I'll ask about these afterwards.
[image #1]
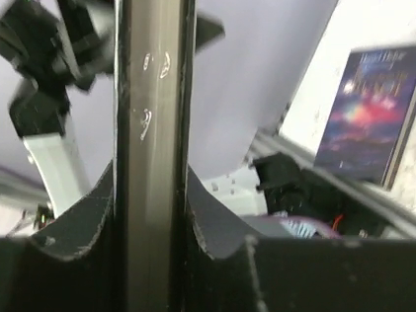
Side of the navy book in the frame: right.
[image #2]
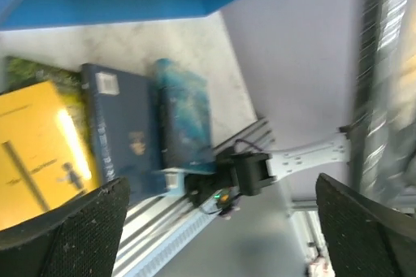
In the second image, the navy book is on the left.
